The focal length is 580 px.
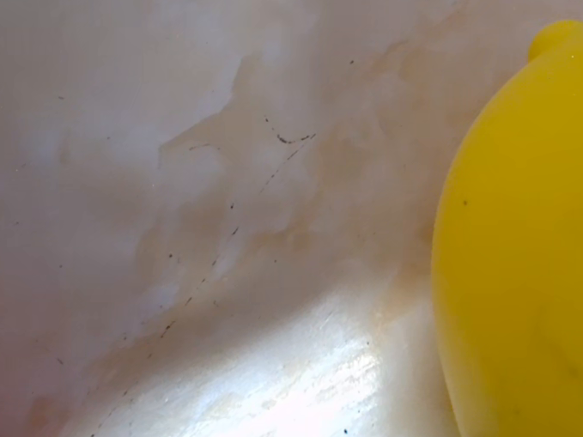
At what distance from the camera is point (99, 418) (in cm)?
13.4

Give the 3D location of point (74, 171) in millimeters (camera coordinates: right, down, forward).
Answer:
(-43, -10, 124)

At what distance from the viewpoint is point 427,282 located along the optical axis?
0.464 ft

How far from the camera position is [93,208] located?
0.414ft

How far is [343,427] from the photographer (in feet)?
0.474

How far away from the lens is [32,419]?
0.132m

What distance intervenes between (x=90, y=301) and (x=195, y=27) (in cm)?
5.8

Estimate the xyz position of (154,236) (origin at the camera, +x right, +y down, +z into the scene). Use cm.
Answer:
(-2.8, 0.3, 12.9)

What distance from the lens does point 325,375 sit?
14.1cm

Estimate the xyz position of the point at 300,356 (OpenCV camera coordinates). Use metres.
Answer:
(0.003, 0.030, 0.139)

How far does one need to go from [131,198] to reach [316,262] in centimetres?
4.2

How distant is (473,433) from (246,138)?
0.239ft

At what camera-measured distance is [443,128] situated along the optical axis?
5.31 inches

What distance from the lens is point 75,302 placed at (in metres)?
0.129

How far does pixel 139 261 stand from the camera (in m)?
0.130

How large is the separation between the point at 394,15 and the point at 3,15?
0.080m

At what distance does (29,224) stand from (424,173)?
86 millimetres
